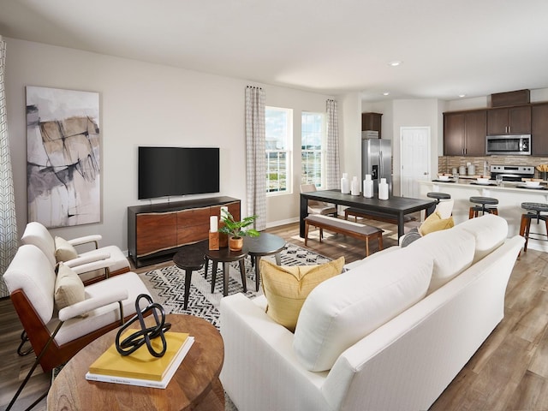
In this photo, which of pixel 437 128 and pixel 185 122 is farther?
pixel 437 128

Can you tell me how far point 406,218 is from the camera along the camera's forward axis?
4270mm

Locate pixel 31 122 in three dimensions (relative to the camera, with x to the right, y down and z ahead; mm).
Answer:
(-2772, -944, 3605)

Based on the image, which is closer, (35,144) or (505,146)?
(35,144)

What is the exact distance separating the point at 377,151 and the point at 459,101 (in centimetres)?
262

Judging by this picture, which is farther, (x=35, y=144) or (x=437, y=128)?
(x=437, y=128)

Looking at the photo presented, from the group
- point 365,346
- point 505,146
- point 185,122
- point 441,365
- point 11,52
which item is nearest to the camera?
point 365,346

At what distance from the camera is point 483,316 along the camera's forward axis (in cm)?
213

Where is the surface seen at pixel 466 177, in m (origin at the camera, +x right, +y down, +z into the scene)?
(4.43, -0.64, 7.27)

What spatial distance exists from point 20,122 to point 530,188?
679 cm

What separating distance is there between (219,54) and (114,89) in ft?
4.83

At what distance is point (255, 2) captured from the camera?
107 inches

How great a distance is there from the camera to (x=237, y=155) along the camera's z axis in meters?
5.52

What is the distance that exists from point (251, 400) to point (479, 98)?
27.3 feet

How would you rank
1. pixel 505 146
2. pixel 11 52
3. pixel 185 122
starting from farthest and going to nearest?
pixel 505 146, pixel 185 122, pixel 11 52

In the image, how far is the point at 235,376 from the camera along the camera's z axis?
5.66 feet

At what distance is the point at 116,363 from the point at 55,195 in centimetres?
341

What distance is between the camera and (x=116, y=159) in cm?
427

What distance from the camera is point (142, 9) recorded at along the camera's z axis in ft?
9.29

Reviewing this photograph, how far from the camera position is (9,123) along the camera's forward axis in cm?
352

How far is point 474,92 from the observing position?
6809 mm

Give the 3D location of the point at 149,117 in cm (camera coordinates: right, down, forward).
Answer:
(-177, -125, 449)

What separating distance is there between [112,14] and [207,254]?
240 cm
